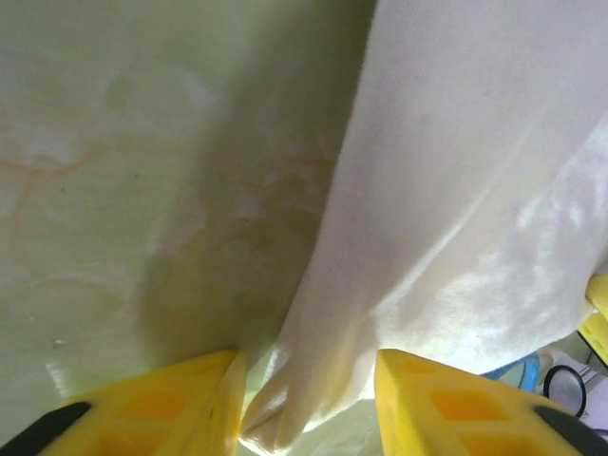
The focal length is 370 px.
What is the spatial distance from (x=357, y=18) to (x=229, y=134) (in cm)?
3.6

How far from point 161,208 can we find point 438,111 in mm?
69

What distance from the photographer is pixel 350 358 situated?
0.106 meters

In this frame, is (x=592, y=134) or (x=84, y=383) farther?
(x=592, y=134)

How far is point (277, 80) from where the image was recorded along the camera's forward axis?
69 mm

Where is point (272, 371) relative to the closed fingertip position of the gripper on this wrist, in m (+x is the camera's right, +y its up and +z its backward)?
(-0.010, -0.009, -0.004)

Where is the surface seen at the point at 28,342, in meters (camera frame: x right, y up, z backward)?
(-0.045, -0.019, -0.060)

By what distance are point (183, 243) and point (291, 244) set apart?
0.086 ft

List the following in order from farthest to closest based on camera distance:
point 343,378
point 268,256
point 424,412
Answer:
point 343,378, point 268,256, point 424,412

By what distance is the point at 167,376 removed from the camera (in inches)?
2.94

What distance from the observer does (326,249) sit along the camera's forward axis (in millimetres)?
91

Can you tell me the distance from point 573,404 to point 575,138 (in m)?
0.298

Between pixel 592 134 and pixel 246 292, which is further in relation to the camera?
pixel 592 134

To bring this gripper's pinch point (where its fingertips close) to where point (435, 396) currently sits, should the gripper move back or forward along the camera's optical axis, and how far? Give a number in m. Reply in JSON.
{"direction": "back", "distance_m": 0.026}

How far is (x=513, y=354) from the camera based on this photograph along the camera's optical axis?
0.616ft

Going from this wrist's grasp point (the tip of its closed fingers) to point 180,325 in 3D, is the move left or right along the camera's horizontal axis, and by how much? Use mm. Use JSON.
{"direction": "left", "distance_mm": 27}

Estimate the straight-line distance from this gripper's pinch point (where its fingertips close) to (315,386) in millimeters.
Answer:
12

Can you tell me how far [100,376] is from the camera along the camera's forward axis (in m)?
0.070

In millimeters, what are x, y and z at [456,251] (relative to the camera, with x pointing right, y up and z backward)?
(51, -8, -126)

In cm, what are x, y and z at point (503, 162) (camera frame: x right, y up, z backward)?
(6.3, 2.0, -11.7)

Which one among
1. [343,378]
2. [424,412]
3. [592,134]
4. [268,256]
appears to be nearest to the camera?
[424,412]

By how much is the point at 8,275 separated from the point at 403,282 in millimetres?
90

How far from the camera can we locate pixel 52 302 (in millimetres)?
60

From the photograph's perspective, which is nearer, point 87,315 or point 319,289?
point 87,315

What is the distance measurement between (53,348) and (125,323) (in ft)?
0.038

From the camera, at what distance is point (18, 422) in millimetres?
64

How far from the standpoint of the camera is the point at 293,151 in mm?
77
